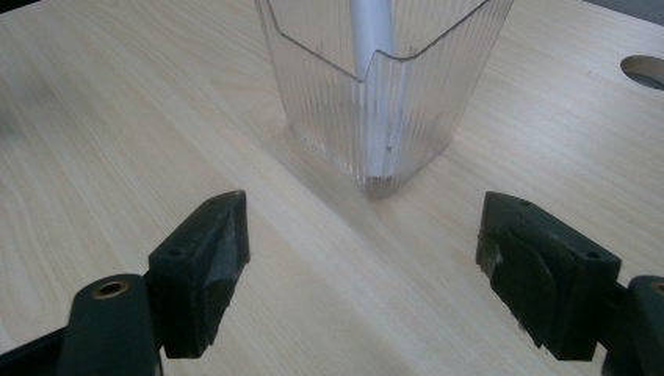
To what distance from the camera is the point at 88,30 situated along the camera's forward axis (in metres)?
0.360

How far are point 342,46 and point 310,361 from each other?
8.24 inches

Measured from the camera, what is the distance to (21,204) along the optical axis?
9.06 inches

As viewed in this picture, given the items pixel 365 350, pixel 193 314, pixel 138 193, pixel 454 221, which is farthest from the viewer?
pixel 138 193

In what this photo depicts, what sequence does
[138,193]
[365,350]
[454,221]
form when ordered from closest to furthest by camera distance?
1. [365,350]
2. [454,221]
3. [138,193]

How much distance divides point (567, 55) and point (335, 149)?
24.6 cm

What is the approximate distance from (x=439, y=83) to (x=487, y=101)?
13.4cm

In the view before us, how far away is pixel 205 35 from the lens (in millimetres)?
345

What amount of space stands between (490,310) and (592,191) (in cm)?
11.4

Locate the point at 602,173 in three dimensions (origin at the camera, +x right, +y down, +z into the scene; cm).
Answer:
(18.4, -1.0, 22.9)

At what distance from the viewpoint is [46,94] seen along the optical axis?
11.74 inches

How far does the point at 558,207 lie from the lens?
0.215 m

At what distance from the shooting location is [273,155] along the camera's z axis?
0.247 m

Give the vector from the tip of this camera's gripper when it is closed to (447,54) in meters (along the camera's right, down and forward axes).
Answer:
(0.042, -0.066, 0.037)

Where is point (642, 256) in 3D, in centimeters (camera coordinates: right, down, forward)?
(17.9, 3.9, 19.5)

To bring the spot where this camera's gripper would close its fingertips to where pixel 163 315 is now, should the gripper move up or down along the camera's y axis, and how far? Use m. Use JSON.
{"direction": "down", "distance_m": 0.019}

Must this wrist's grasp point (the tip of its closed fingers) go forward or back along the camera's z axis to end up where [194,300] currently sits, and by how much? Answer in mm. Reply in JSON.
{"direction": "back", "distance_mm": 46}

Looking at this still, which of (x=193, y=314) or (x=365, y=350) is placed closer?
(x=193, y=314)

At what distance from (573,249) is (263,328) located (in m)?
0.152

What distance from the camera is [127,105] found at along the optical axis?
286 mm

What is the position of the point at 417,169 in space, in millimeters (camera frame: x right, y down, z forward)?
(58, -12, 230)

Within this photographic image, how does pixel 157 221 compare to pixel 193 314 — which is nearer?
pixel 193 314

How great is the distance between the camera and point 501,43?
1.052ft

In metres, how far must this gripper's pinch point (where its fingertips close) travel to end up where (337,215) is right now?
0.105

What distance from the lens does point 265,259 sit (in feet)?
0.661

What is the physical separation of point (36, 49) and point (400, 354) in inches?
17.07

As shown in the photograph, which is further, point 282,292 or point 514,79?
point 514,79
